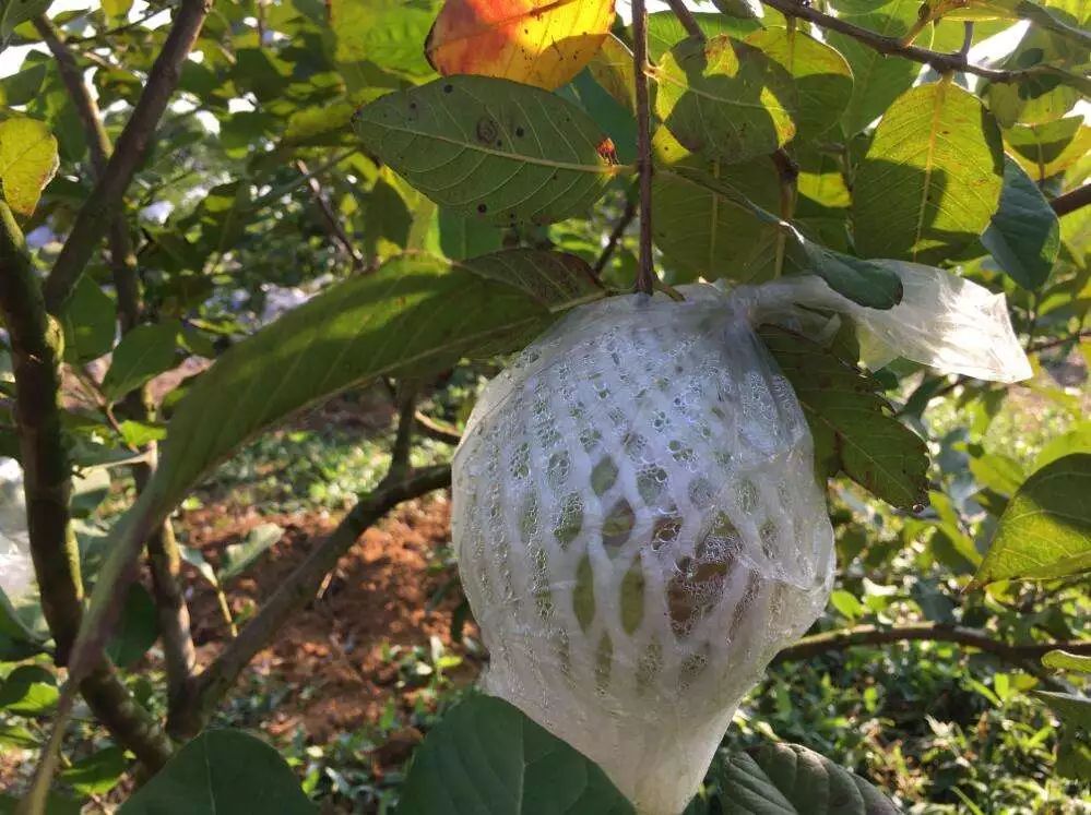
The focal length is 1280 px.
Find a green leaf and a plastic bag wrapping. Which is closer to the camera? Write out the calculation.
Green leaf: at (341, 359), depth ≈ 28.3 cm
Plastic bag wrapping: at (917, 322), depth ≈ 33.8 cm
Compare the depths: 28.3 < 33.8
Closer: green leaf
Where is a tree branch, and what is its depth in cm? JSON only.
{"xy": [138, 398], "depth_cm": 61.1}
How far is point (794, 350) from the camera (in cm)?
34.5
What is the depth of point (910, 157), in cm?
35.9
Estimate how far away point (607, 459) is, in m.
0.324
